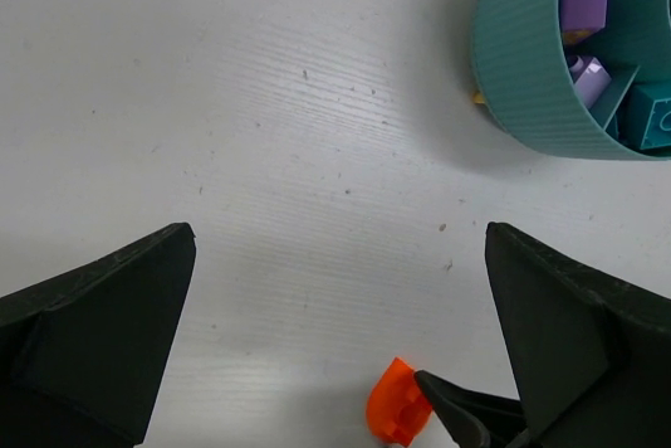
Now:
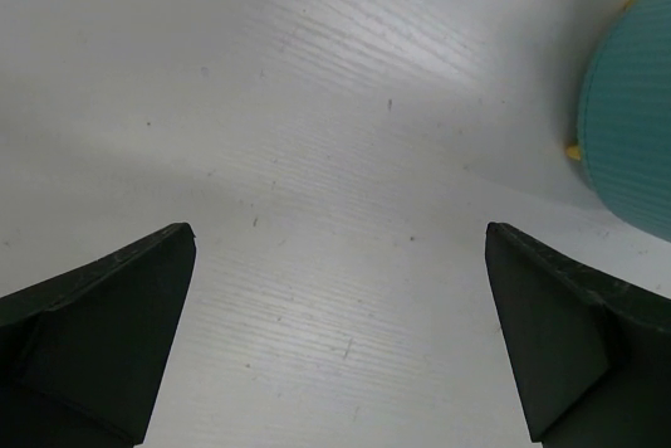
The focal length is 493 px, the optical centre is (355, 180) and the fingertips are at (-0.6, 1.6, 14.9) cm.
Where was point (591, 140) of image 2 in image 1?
[487, 86]
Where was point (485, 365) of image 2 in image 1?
[442, 304]
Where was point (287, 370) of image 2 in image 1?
[253, 329]
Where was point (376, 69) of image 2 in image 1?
[288, 46]
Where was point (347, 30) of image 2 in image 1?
[256, 16]
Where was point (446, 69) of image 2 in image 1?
[350, 40]
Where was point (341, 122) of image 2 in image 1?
[264, 94]
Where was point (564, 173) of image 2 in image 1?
[477, 118]
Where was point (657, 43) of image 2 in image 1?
out of view
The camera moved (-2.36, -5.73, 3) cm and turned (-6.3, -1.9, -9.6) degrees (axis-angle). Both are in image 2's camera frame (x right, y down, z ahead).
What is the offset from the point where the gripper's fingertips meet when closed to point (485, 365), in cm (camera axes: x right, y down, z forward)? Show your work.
In image 1: (442, 304)
Lens distortion: small
Without the rotation = (442, 304) rotated by (6.3, 1.9, 9.6) degrees = (440, 262)
Parallax in y = 262 - 365 = -103 px
Pixels from centre = 262 - 180 = 82 px
Depth = (focal length · move down - pixels from centre · move ahead) / parallax = (493 · (-5.73) - 82 · 3) / (-103) = (-2824.89 - 246) / (-103) = -3070.89 / (-103) = 29.8 cm
Right of the camera = (x - centre x) · depth / focal length = (485 - 355) · 29.8 / 493 = 7.9 cm
Down from the camera = (y - centre y) · depth / focal length = (365 - 180) · 29.8 / 493 = 11.2 cm
Offset = (right, down, depth) - fingertips = (7.9, 11.2, 29.8) - (-0.6, 1.6, 14.9) = (8.5, 9.6, 14.9) cm
Between the fingers? no
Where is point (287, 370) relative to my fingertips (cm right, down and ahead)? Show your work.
In image 1: (253, 329)
Lens distortion: small
Without the rotation = (253, 329) rotated by (6.3, 1.9, 9.6) degrees = (254, 254)
Parallax in y = 254 - 370 = -116 px
Pixels from centre = 254 - 180 = 74 px
Depth = (focal length · move down - pixels from centre · move ahead) / parallax = (493 · (-5.73) - 74 · 3) / (-116) = (-2824.89 - 222) / (-116) = -3046.89 / (-116) = 26.3 cm
Right of the camera = (x - centre x) · depth / focal length = (287 - 355) · 26.3 / 493 = -3.6 cm
Down from the camera = (y - centre y) · depth / focal length = (370 - 180) · 26.3 / 493 = 10.1 cm
Offset = (right, down, depth) - fingertips = (-3.6, 10.1, 26.3) - (-0.6, 1.6, 14.9) = (-3.0, 8.5, 11.4) cm
Between the fingers? no
